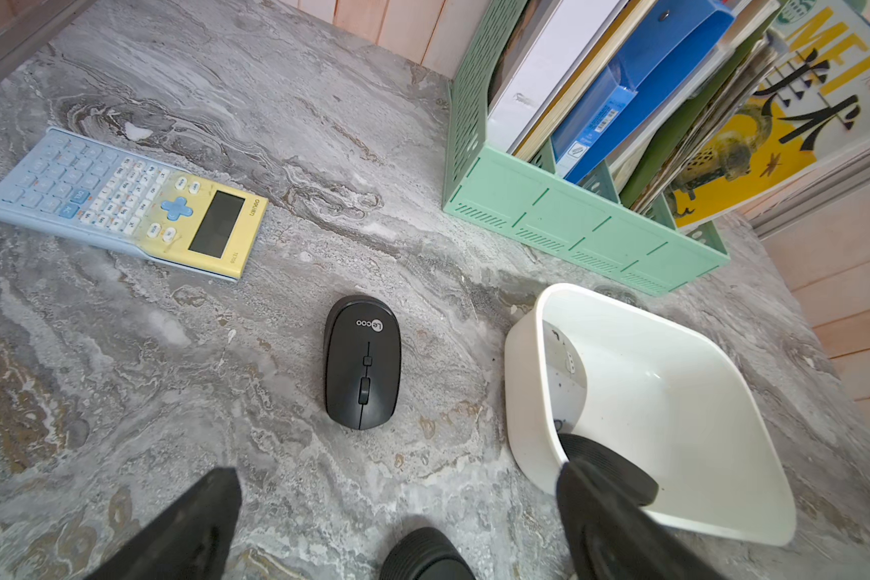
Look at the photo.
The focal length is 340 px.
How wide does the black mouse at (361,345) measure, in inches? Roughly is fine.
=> Around 2 in, I'd say.
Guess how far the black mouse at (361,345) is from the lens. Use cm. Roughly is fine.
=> About 24 cm from the camera.
